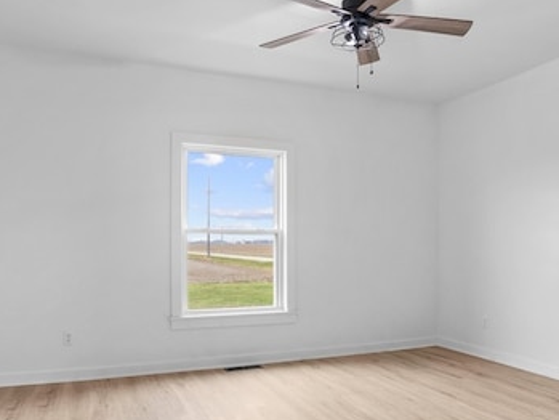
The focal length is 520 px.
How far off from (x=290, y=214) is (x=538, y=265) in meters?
2.42

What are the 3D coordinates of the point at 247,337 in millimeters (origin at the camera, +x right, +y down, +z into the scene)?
(-309, 1259, 5026)

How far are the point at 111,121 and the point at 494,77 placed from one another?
3635 mm

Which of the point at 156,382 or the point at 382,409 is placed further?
the point at 156,382

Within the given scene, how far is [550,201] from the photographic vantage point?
4.57m

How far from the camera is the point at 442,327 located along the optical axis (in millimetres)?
5825

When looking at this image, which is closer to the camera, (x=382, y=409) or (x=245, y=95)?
(x=382, y=409)

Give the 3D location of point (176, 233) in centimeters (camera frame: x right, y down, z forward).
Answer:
(-95, 23, 485)

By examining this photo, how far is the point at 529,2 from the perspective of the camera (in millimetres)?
3492

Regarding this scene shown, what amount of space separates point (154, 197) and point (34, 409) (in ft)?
6.56

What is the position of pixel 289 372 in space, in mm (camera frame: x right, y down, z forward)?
(93, 1503, 4669)

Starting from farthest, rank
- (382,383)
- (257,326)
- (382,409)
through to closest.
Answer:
(257,326) → (382,383) → (382,409)

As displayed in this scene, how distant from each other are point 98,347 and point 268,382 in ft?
4.99

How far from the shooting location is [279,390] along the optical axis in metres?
4.10

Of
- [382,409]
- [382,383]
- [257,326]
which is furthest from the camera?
[257,326]

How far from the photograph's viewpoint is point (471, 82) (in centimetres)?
522

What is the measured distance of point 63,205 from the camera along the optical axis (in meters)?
4.53

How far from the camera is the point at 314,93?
5520 millimetres

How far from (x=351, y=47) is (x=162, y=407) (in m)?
2.80

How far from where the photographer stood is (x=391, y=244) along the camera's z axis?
18.9ft

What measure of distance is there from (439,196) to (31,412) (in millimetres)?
4624

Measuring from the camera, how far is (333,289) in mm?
5448

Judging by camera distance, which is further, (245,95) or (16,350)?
(245,95)
